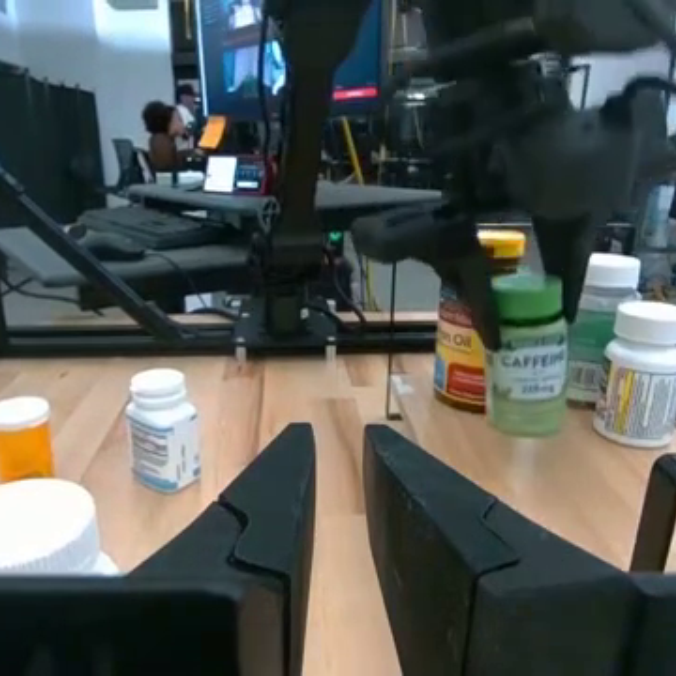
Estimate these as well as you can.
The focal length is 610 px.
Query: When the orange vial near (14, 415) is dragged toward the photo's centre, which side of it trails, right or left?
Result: left
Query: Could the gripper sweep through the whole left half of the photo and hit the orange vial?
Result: yes
